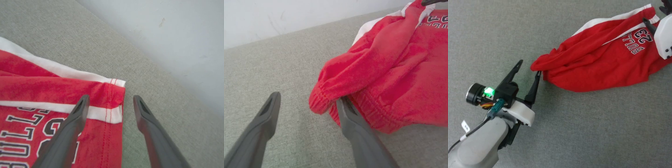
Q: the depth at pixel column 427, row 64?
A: In this image, the depth of pixel column 427, row 64 is roughly 5.6 inches.
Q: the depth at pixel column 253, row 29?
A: In this image, the depth of pixel column 253, row 29 is roughly 14.2 inches.
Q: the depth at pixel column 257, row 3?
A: In this image, the depth of pixel column 257, row 3 is roughly 12.6 inches.
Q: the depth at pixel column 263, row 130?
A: In this image, the depth of pixel column 263, row 130 is roughly 2.8 inches.
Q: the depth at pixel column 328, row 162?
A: In this image, the depth of pixel column 328, row 162 is roughly 4.7 inches.
